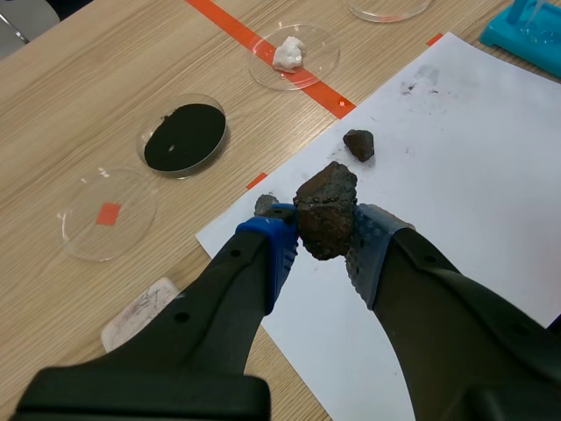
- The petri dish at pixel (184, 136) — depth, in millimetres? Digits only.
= 323
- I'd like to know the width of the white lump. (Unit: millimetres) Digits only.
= 27
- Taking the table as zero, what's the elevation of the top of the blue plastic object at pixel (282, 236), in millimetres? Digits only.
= 136
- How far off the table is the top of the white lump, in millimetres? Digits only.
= 15
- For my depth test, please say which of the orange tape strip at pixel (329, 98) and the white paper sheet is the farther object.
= orange tape strip
